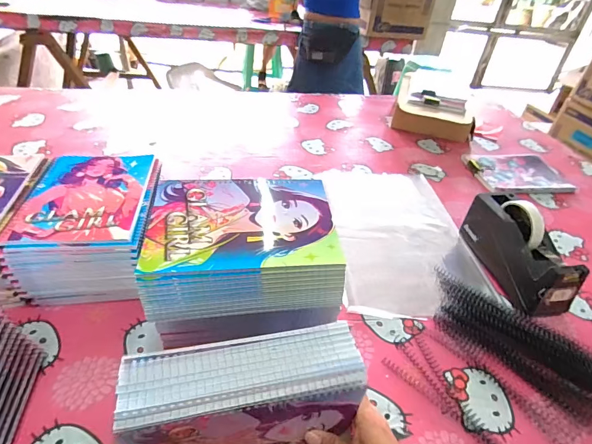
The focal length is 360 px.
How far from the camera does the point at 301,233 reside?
0.391m

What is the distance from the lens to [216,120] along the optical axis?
1.024 meters

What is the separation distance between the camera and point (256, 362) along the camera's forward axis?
0.310 metres

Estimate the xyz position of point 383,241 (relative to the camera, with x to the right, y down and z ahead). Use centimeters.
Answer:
(15.8, 3.5, 65.1)

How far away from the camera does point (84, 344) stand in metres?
0.464

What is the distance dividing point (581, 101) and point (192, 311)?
2.173m

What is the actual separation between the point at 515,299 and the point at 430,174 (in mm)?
375

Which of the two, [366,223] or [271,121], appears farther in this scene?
[271,121]

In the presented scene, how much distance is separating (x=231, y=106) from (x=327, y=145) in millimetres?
390

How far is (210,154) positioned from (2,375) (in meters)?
0.569

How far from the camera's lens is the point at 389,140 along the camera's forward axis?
3.208 ft

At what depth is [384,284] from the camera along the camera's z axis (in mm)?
580

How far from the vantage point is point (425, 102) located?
99.3cm

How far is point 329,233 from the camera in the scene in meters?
0.393

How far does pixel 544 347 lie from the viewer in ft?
1.573

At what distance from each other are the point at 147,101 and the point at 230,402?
105.2 cm

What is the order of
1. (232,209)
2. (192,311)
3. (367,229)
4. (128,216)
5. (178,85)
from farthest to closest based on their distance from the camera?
1. (178,85)
2. (367,229)
3. (128,216)
4. (232,209)
5. (192,311)

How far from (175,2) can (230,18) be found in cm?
36.6

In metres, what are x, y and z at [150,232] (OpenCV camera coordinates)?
(-0.149, 0.011, 0.377)

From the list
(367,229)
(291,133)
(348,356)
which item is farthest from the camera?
(291,133)

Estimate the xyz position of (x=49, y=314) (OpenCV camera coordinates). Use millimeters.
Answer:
(-330, 124, 492)

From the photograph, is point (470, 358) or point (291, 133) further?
point (291, 133)

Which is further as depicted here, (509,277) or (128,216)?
(509,277)
